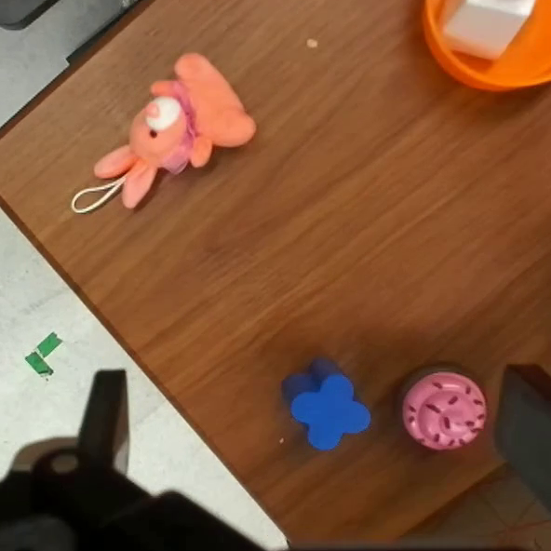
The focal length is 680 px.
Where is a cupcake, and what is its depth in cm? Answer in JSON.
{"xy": [445, 411], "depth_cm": 35.8}
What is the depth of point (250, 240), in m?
0.388
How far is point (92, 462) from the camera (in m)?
0.116
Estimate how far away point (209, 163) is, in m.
0.380
